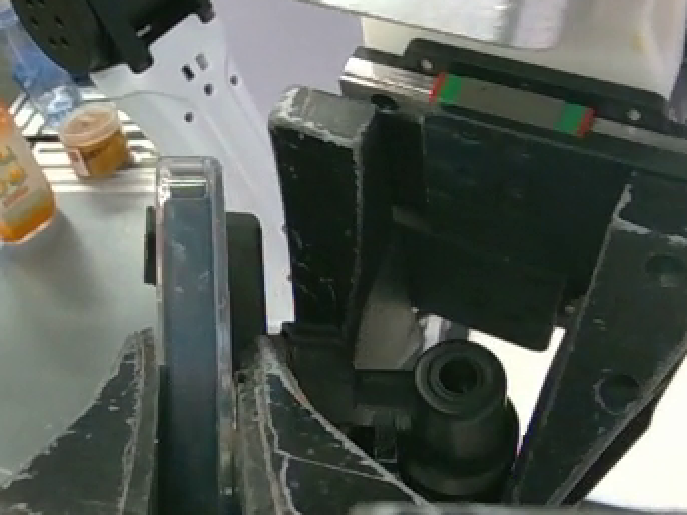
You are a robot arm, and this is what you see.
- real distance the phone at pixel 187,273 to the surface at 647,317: 9 centimeters
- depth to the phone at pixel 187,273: 13 centimeters
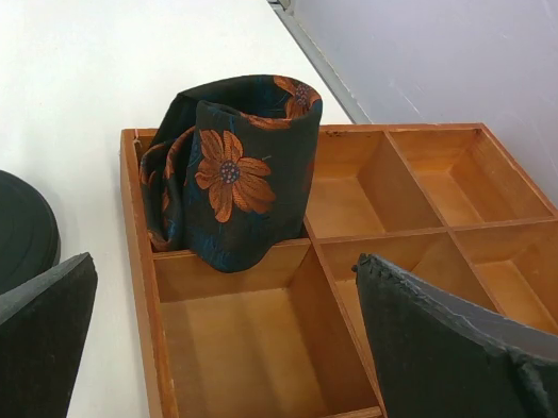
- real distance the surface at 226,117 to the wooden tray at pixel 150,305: 8 centimeters
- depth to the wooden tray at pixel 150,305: 19 centimeters
